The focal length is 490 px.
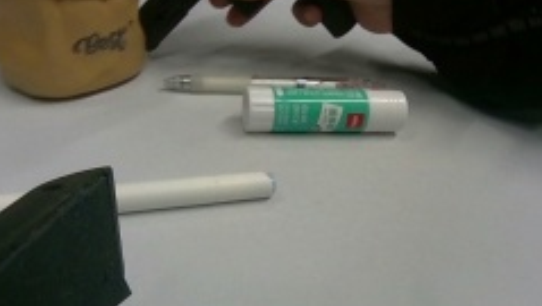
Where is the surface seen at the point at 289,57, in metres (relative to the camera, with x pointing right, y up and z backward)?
(0.015, 0.073, -0.384)

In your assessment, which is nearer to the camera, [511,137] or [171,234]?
[171,234]

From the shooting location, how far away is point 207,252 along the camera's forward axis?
0.206 metres

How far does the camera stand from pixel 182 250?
0.206 m

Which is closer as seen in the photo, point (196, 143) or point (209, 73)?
point (196, 143)

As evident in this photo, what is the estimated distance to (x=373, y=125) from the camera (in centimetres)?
29.3

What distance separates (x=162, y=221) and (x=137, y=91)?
0.119 meters

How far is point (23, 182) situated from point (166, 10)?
0.143 m

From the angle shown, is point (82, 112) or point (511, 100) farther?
point (511, 100)

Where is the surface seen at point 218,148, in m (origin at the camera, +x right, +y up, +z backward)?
(-0.027, 0.002, -0.270)

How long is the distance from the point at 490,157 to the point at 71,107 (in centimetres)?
24.9

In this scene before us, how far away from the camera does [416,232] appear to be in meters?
0.231

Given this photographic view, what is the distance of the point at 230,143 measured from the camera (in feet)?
0.904

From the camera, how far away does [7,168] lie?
0.776 ft

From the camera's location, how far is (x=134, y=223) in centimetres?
21.7

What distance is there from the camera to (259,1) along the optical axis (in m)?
0.332

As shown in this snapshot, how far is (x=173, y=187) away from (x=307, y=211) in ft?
0.206

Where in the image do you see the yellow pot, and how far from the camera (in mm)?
(66,17), 272 mm
